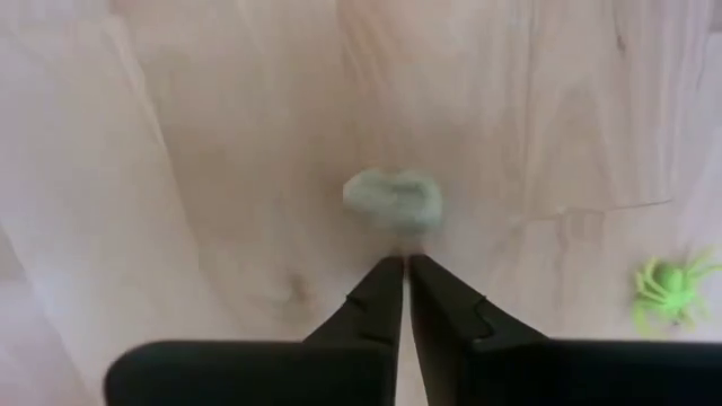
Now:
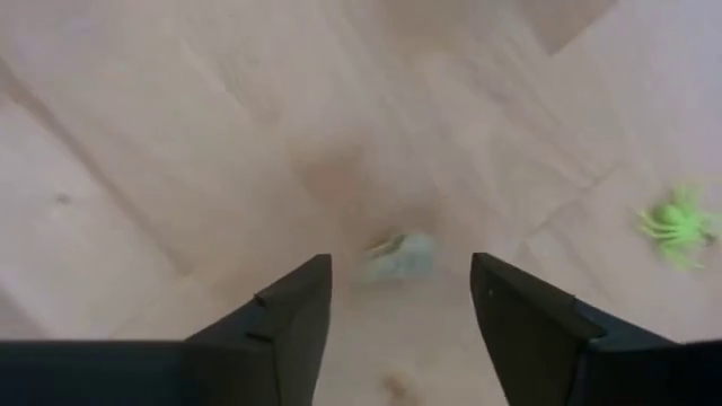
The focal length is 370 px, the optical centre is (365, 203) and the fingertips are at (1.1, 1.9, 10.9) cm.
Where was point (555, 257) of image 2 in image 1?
[541, 257]
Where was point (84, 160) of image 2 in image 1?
out of view
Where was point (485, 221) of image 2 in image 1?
[502, 183]
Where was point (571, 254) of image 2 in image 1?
[557, 262]
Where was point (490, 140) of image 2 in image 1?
[573, 89]
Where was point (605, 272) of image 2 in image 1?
[572, 297]
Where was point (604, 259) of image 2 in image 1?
[580, 285]
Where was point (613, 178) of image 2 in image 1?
[652, 211]
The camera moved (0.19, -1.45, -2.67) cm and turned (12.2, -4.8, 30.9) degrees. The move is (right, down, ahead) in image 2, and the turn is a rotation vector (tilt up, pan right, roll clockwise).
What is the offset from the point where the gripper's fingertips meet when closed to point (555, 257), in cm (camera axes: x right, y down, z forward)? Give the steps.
In image 1: (541, 257)
Lens distortion: small
With the camera's turn undone = (541, 257) rotated by (-12.2, 4.8, -30.9) degrees = (609, 225)
Disparity in x = 609 - 555 = 54 px
Pixels from centre = 609 - 365 = 244 px
Depth = (focal length · move right - pixels from centre · move ahead) / disparity = (370 · 0.19 - 244 · (-2.67)) / 54 = (70.3 - (-651.48)) / 54 = 721.78 / 54 = 13.4 cm
Right of the camera = (x - centre x) · depth / focal length = (555 - 365) · 13.4 / 370 = 6.9 cm
Down from the camera = (y - centre y) · depth / focal length = (257 - 203) · 13.4 / 370 = 2.0 cm
From the fingertips = (right, down, depth) - fingertips = (6.9, 2.0, 13.4) - (1.1, 1.9, 10.9) = (5.8, 0.1, 2.5) cm
If I closed now, would that point be between the fingertips? no
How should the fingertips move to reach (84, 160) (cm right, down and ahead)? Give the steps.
In image 1: out of view, so can't triangulate
Depth ≈ 11.5 cm
Right of the camera ≈ -8.9 cm
Down from the camera ≈ -1.4 cm
From the fingertips = (right, down, depth) - fingertips = (-8.9, -1.4, 11.5) - (1.1, 1.9, 10.9) = (-10.0, -3.3, 0.6) cm
If I closed now, would that point be between the fingertips? no
